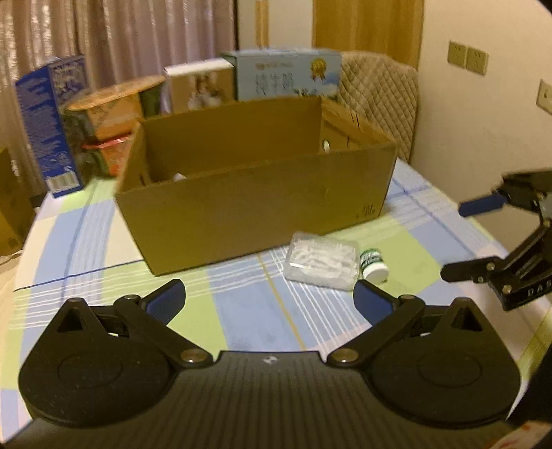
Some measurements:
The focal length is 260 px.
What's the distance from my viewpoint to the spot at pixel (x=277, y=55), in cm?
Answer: 47cm
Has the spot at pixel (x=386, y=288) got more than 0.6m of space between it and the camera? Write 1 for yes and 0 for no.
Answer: 0
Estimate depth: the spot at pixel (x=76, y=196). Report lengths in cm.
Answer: 43cm
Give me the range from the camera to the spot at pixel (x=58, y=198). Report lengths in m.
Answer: 0.42m
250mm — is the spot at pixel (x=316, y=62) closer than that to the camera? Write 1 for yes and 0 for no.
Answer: 0
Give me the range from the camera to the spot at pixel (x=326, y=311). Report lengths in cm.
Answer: 26cm
